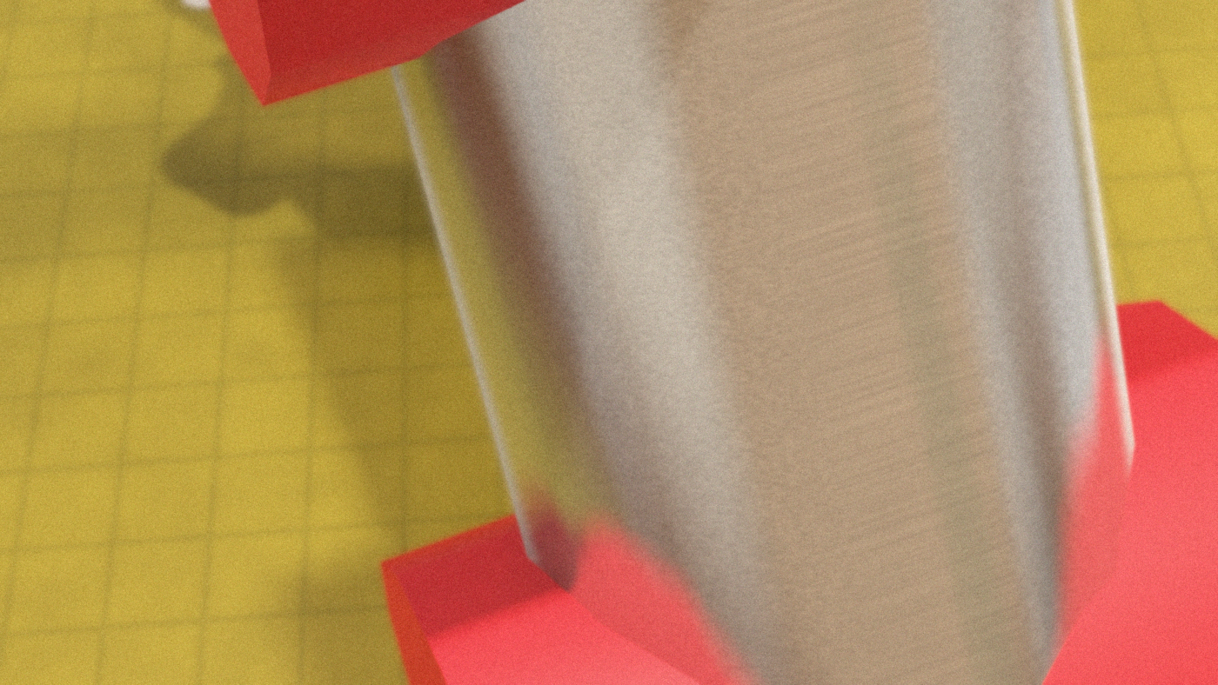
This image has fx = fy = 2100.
(1) Is the separation between the spot at [885, 394] and the camera under 100 millimetres?
1: Yes
2: No
Solution: 2: No
(2) I want to know how far the spot at [621, 437] is from the camera.
1: 60 millimetres
2: 30 millimetres
3: 244 millimetres
4: 121 millimetres
Solution: 3: 244 millimetres
(3) Estimate how far from the lens the spot at [1084, 680] is.
1: 99 millimetres
2: 417 millimetres
3: 258 millimetres
4: 160 millimetres
Solution: 3: 258 millimetres
(4) I'm wondering how far the spot at [885, 394] is from the spot at [855, 118].
1: 49 millimetres
2: 33 millimetres
Solution: 2: 33 millimetres
(5) More than 550 millimetres between the camera and the spot at [1062, 181]?
1: No
2: Yes
Solution: 1: No
(6) Check whether the distance from the camera to the spot at [855, 118] is below 370 millimetres.
1: Yes
2: No
Solution: 1: Yes
(7) What's the camera depth reading for the spot at [839, 221]?
1: 152 millimetres
2: 227 millimetres
Solution: 2: 227 millimetres
